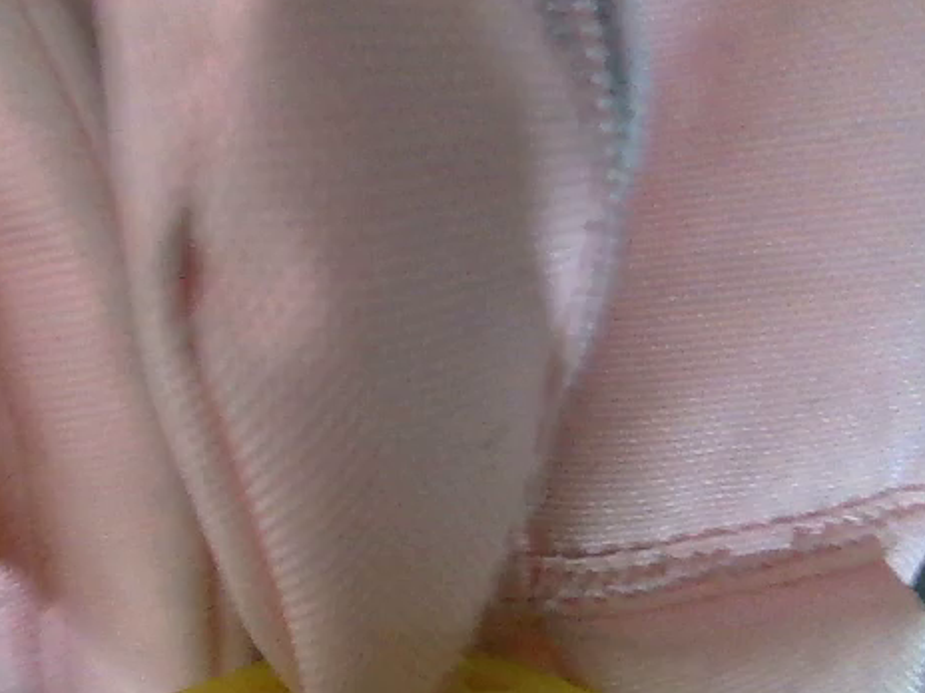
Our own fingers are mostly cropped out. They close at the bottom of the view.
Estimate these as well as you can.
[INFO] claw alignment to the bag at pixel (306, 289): 7mm to the left / 52mm up
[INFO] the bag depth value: 62mm
